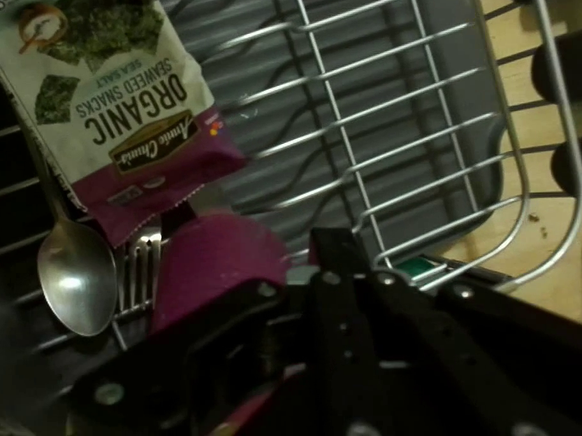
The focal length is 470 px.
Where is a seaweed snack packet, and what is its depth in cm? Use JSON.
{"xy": [97, 70], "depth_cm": 22.4}
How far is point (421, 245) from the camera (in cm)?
33.5
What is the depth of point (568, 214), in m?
0.397
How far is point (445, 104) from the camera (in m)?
0.333
